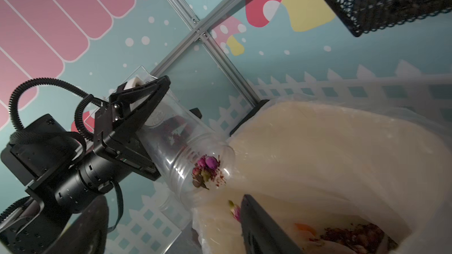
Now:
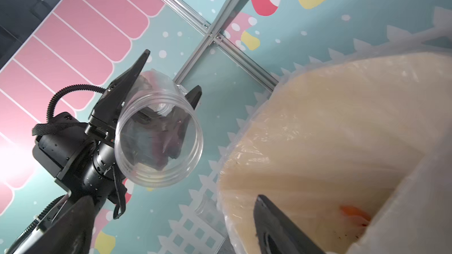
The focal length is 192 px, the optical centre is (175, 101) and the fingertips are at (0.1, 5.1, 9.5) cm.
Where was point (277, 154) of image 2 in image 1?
[253, 174]
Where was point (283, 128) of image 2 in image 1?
[263, 150]
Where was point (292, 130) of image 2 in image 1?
[270, 154]
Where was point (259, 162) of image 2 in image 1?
[235, 179]
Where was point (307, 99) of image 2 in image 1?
[289, 126]
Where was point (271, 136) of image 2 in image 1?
[250, 156]
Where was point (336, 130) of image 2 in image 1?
[312, 163]
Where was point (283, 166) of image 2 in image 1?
[255, 185]
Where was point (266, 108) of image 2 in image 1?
[249, 127]
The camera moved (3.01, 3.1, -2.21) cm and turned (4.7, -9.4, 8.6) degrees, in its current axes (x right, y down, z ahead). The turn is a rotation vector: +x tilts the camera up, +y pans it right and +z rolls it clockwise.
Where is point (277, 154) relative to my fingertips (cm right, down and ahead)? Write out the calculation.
Match in image 1: (253, 174)
Lens distortion: small
Corrected for the turn = (253, 174) rotated by (-4.7, 9.4, -8.6) degrees = (309, 184)
Shift in x = 309 - 277 = 32 px
Pixels from centre = 309 - 175 = 134 px
Depth = (focal length * move right - pixels from centre * move ahead) / shift = (192 * 3.01 - 134 * (-2.21)) / 32 = (577.92 - (-296.14)) / 32 = 874.06 / 32 = 27.3 cm
Right of the camera ~ 14.7 cm
Down from the camera ~ 7.0 cm
From the fingertips = (right, down, depth) - fingertips = (14.7, 7.0, 27.3) - (0.1, 5.1, 9.5) = (14.6, 1.9, 17.8) cm
Would the fingertips close on that exact spot? no
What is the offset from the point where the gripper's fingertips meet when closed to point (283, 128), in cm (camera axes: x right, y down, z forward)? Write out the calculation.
Match in image 1: (263, 150)
Lens distortion: small
Corrected for the turn = (263, 150) rotated by (-4.7, 9.4, -8.6) degrees = (316, 155)
Shift in x = 316 - 283 = 33 px
Pixels from centre = 316 - 175 = 141 px
Depth = (focal length * move right - pixels from centre * move ahead) / shift = (192 * 3.01 - 141 * (-2.21)) / 33 = (577.92 - (-311.61)) / 33 = 889.53 / 33 = 27.0 cm
Right of the camera ~ 15.3 cm
Down from the camera ~ 3.6 cm
From the fingertips = (right, down, depth) - fingertips = (15.3, 3.6, 27.0) - (0.1, 5.1, 9.5) = (15.2, -1.5, 17.5) cm
Would the fingertips close on that exact spot? no
